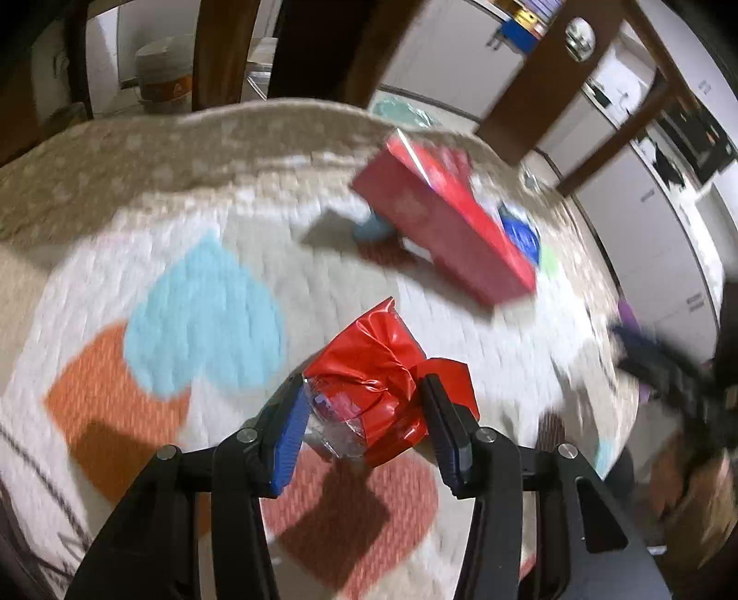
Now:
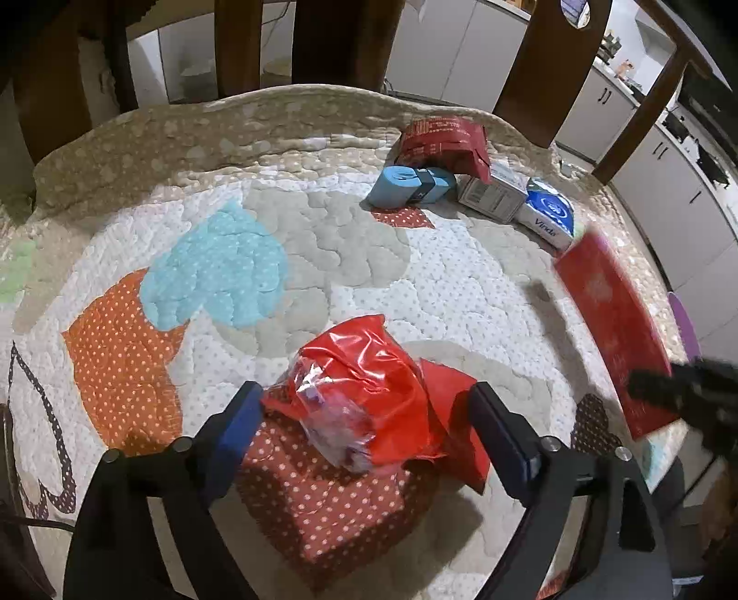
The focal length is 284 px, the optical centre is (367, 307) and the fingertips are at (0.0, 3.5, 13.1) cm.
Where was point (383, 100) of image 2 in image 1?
[371, 120]
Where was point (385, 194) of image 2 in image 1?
[369, 226]
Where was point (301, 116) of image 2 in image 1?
[283, 134]
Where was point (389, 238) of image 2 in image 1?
[378, 282]
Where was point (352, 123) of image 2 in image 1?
[334, 142]
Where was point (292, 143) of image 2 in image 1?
[270, 163]
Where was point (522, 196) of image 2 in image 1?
[498, 230]
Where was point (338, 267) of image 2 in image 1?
[336, 319]
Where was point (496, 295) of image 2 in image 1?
[474, 332]
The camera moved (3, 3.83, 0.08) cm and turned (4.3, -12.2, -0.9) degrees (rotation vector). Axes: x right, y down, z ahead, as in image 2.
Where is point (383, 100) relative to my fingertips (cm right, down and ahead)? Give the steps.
Match in image 1: (371, 120)
Lens distortion: significant, but it mostly cancels in the depth
Corrected for the turn = (371, 120) rotated by (-4.3, 12.2, 0.9) degrees = (434, 145)
Shift in x = 434 - 383 = 51 px
Pixels from centre = 434 - 367 = 67 px
Depth = (focal length * move right - pixels from centre * move ahead) / shift = (284 * 3 - 67 * 0.08) / 51 = (852 - 5.36) / 51 = 846.64 / 51 = 16.6 cm
Right of the camera: about 1.1 cm
Down from the camera: about -15.0 cm
Offset = (right, down, depth) - fingertips = (1.1, -15.0, 16.6) - (0.0, 3.5, 13.1) = (1.1, -18.5, 3.5) cm
Would the fingertips close on that exact spot? no
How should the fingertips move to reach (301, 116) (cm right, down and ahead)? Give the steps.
Match in image 1: (283, 134)
Lens distortion: too large to triangulate
Depth: about 16.8 cm
Right of the camera: about -4.7 cm
Down from the camera: about -13.8 cm
Offset = (right, down, depth) - fingertips = (-4.7, -13.8, 16.8) - (0.0, 3.5, 13.1) = (-4.7, -17.3, 3.7) cm
Would the fingertips close on that exact spot? no
